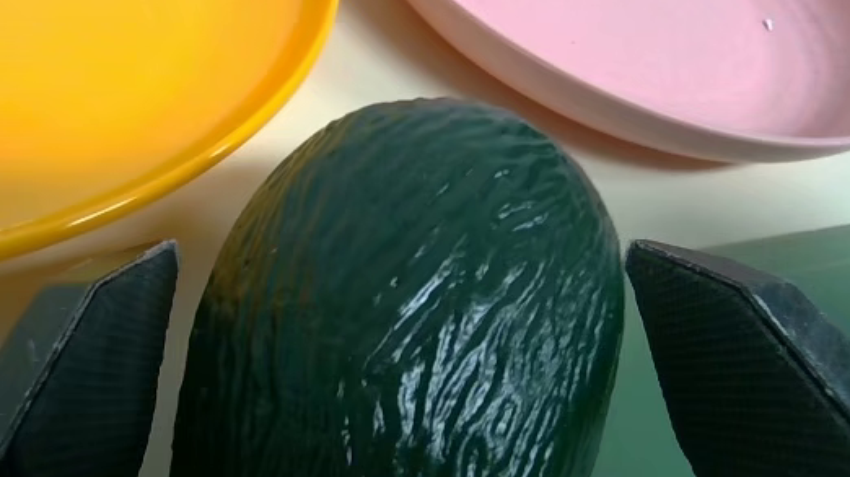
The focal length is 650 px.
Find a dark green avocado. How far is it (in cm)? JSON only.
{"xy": [404, 344], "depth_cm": 6.6}
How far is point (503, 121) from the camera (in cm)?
9.1
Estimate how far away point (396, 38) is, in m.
0.187
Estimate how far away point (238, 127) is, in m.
0.133
